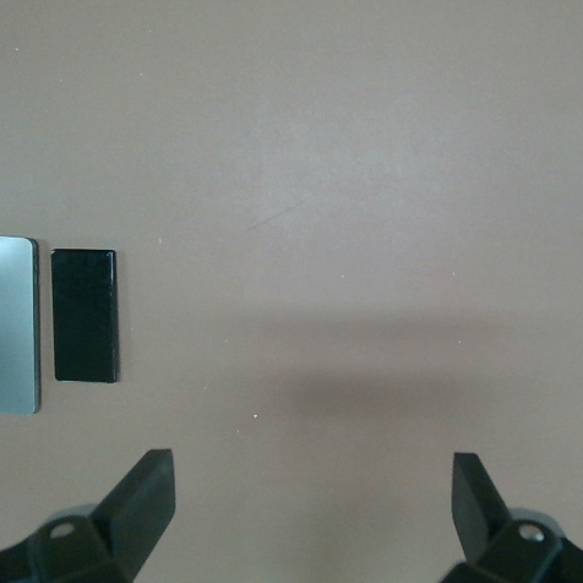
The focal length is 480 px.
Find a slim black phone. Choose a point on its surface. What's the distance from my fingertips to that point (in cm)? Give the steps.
Where the fingertips would meet: pixel (318, 463), depth ≈ 16.4 cm
Slim black phone: pixel (83, 273), depth ≈ 54.4 cm
Forward = object depth - fingertip depth = 54.4 - 16.4 = 38.0 cm
Right of the fingertips ≈ -29.6 cm
Down from the fingertips ≈ -8.0 cm
Distance = √(forward² + right² + down²) = √(38.0² + (-29.6)² + (-8.0)²) = 48.8 cm
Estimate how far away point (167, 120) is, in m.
0.53
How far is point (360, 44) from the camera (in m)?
0.52
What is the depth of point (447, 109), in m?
0.53
